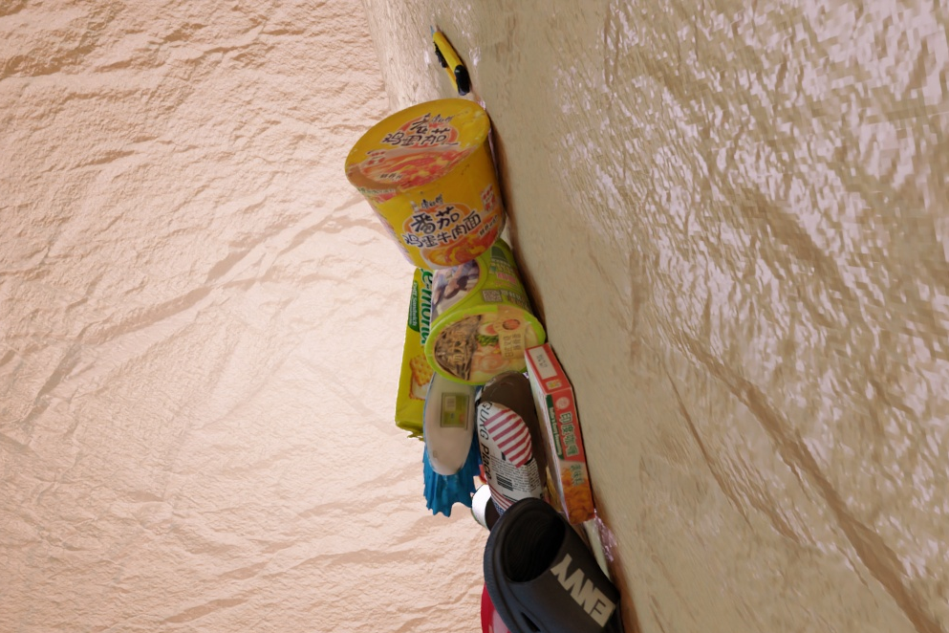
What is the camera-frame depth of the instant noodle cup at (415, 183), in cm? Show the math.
Edge pixels: (427, 101), (426, 269)
Physical span across the view ≈ 15.6 cm
Span in the image = sqrt((427 - 426)^2 + (269 - 101)^2) = 168 px
Focal length ≈ 880 px
Depth = focal length * physical span / span in the image = 880 * 15.6 / 168 = 81.7 cm
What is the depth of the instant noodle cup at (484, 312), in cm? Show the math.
Edge pixels: (437, 270), (486, 383)
Physical span across the view ≈ 11.8 cm
Span in the image = sqrt((486 - 437)^2 + (383 - 270)^2) = 123 px
Depth = focal length * physical span / span in the image = 880 * 11.8 / 123 = 84.4 cm
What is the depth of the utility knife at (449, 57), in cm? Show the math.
Edge pixels: (433, 31), (470, 92)
Physical span across the view ≈ 7.3 cm
Span in the image = sqrt((470 - 433)^2 + (92 - 31)^2) = 71 px
Depth = focal length * physical span / span in the image = 880 * 7.3 / 71 = 90.5 cm
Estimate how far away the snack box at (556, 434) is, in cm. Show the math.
Edge pixels: (543, 344), (580, 523)
Physical span across the view ≈ 16.8 cm
Span in the image = sqrt((580 - 543)^2 + (523 - 344)^2) = 183 px
Depth = focal length * physical span / span in the image = 880 * 16.8 / 183 = 80.8 cm
